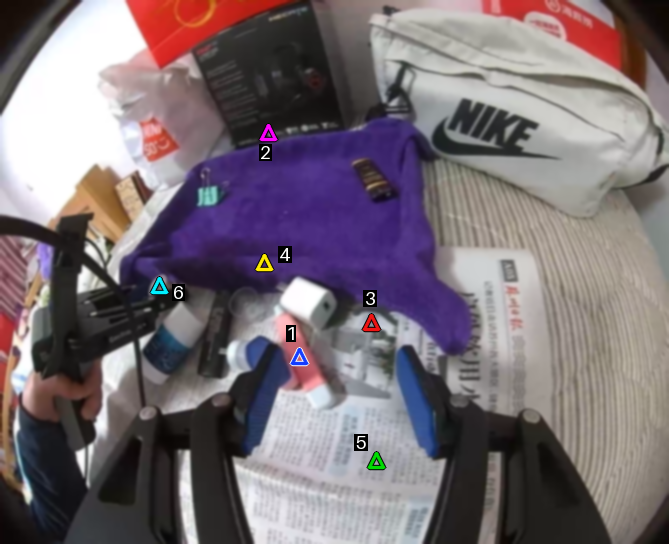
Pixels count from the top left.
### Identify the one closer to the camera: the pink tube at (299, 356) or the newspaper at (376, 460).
The newspaper.

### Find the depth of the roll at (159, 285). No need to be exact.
Roughly 0.22 m.

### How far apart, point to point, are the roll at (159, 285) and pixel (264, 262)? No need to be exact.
Roughly 0.14 m.

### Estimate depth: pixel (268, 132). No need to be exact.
Roughly 0.37 m.

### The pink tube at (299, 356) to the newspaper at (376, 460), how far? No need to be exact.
Roughly 0.09 m.

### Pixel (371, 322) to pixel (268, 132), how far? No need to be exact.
Roughly 0.37 m.

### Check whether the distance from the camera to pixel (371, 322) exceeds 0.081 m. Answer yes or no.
Yes.

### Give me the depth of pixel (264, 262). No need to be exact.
Roughly 0.19 m.

